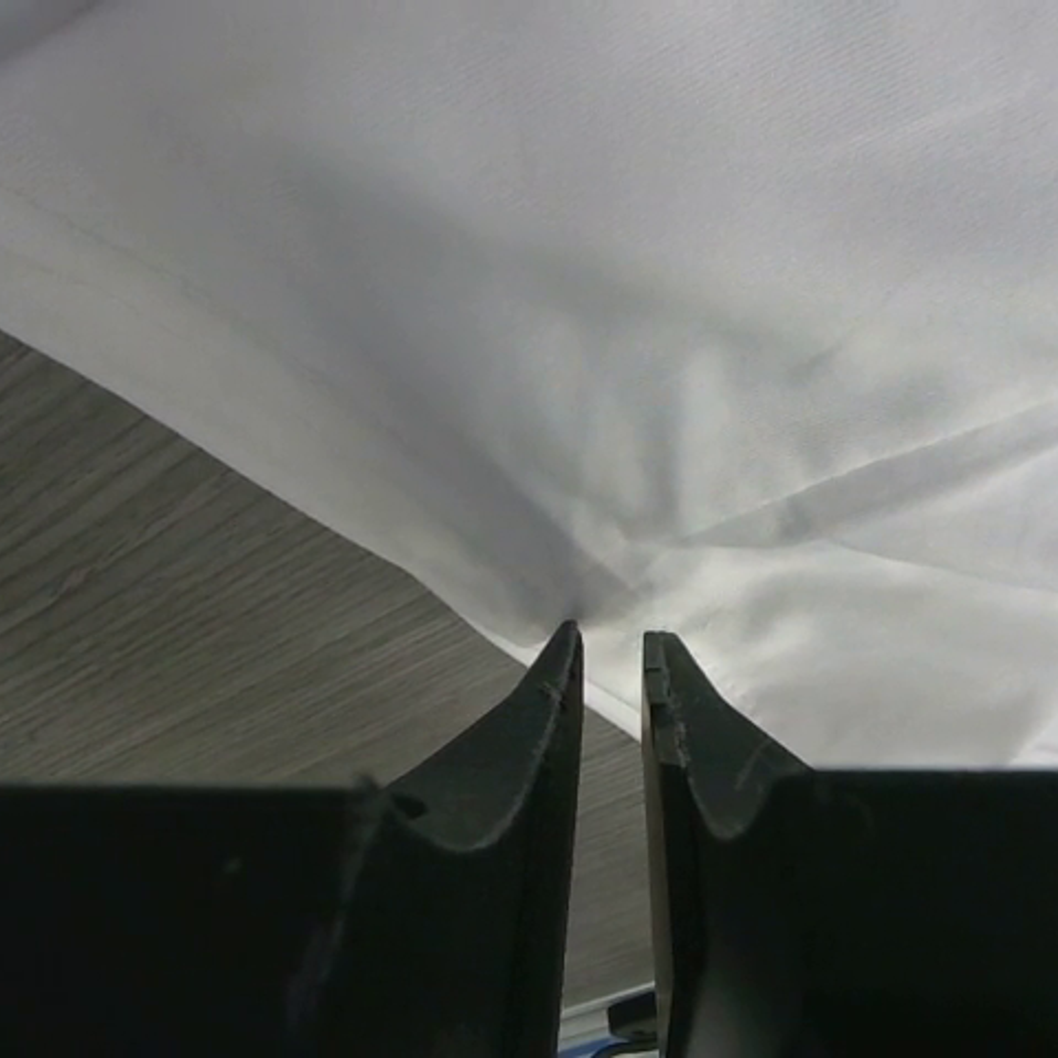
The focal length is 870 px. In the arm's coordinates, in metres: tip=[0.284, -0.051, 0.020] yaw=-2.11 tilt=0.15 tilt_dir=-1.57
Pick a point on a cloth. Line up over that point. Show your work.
Cloth: pixel (878, 351)
Going straight down, the gripper lands at: (612, 604)
Gap right in the picture ≈ 0.033 m
Gap up in the picture ≈ 0.057 m
Picture right, in the arm's axes = (cos(yaw), sin(yaw)) = (cos(-2.11), sin(-2.11)) = (-0.513, -0.858)
Picture up, in the arm's axes = (-sin(yaw), cos(yaw)) = (0.858, -0.513)
Move = gap right × picture right + gap up × picture up = 0.033 × (-0.513, -0.858) + 0.057 × (0.858, -0.513) = (0.032, -0.058) m
Goal = tip + move = (0.284, -0.051) + (0.032, -0.058) = (0.316, -0.109) m
Distance to move = √(0.032² + (-0.058)²) = 0.066 m
Lined up to begin with (within 0.02 m)? 0.066 ≥ 0.02, so no
